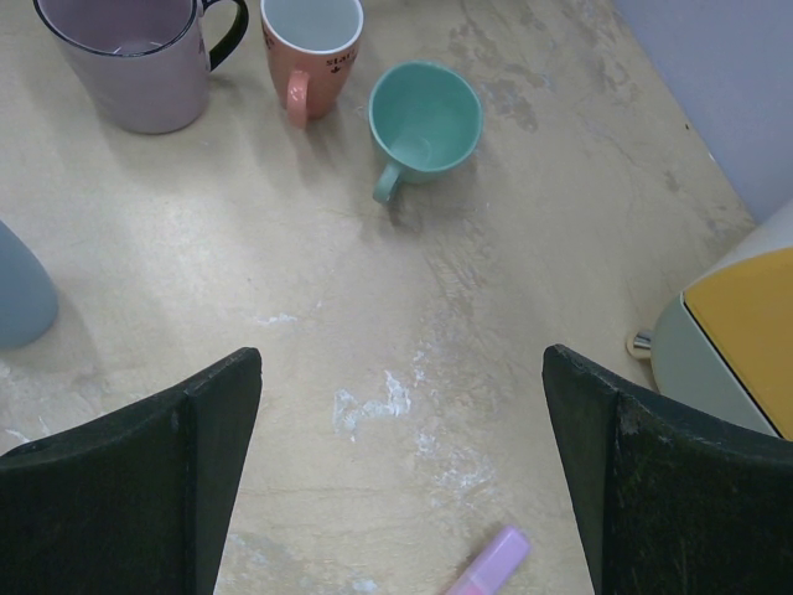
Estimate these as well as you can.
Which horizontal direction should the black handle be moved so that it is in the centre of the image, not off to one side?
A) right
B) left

A

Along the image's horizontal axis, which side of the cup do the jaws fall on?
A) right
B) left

A

